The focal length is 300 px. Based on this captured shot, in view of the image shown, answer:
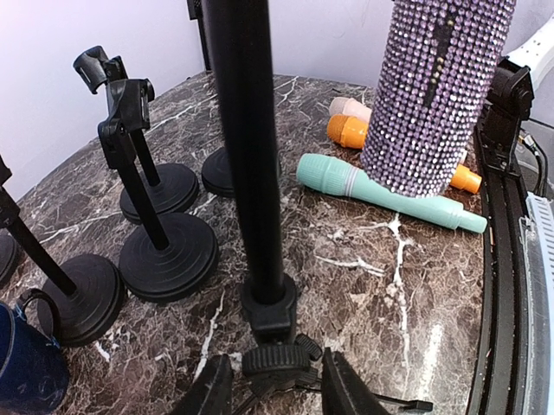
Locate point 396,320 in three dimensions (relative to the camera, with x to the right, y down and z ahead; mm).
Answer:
(112, 98, 233)

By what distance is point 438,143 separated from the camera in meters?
0.08

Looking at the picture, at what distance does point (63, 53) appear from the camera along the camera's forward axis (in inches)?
17.25

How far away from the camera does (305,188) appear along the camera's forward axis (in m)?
0.37

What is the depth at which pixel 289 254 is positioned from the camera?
0.30 metres

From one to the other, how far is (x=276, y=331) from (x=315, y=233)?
235 millimetres

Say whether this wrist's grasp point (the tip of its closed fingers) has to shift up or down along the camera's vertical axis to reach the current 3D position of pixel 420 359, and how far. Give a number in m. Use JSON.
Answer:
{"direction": "down", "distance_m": 0.072}

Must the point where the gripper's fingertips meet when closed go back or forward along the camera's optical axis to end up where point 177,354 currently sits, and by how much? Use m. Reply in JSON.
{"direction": "forward", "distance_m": 0.135}

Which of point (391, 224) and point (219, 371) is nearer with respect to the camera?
point (219, 371)

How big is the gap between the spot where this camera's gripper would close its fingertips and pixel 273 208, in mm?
60

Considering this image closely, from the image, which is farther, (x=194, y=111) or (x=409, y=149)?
(x=194, y=111)

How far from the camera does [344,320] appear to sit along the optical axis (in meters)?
0.24

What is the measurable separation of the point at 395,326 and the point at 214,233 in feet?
0.66

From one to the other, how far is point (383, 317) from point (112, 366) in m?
0.25

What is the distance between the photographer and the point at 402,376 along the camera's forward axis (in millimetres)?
196

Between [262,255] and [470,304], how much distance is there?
0.859 ft

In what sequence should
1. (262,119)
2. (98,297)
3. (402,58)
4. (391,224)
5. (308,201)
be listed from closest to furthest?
(262,119), (402,58), (98,297), (391,224), (308,201)

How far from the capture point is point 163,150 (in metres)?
0.47

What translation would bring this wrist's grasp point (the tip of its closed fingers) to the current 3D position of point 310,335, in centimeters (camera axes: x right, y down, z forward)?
(3.2, 5.3, 14.1)

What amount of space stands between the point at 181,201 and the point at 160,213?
0.098 ft

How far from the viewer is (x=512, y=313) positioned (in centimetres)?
21.3

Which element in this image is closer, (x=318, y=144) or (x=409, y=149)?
(x=409, y=149)

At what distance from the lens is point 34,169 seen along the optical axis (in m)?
0.46

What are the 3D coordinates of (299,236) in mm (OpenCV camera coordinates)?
(31, 29, 314)

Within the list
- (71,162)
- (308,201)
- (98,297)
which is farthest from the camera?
(71,162)

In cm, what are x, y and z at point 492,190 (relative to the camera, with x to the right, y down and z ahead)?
(31.6, -2.6, 33.8)

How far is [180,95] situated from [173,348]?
1.948 feet
